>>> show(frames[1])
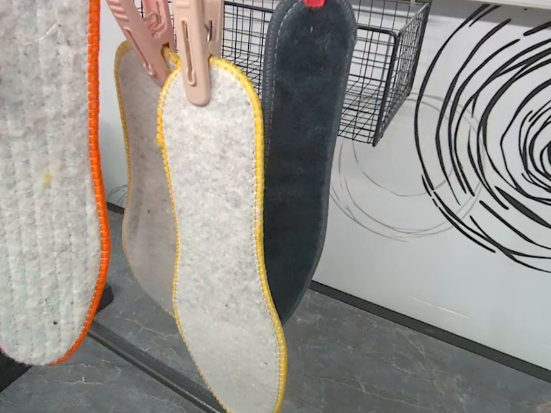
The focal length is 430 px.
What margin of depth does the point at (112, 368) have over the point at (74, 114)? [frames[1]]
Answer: ~32.6 cm.
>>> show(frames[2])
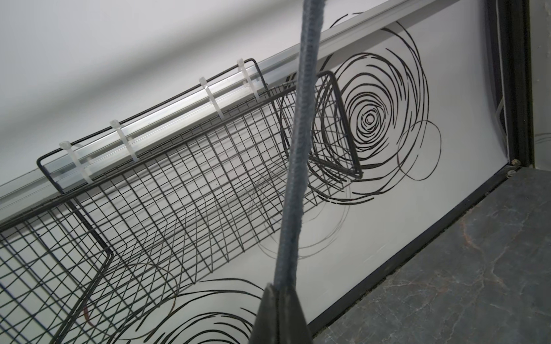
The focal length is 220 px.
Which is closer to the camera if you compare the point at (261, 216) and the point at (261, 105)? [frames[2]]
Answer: The point at (261, 105).
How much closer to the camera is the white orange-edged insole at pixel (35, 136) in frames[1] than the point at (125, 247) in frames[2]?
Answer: 13.1 cm.
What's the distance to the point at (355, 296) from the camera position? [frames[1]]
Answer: ~64.8 cm.
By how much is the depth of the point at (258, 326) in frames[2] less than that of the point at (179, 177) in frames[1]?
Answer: 14.6 cm.
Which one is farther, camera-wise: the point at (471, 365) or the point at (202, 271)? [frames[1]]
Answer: The point at (471, 365).
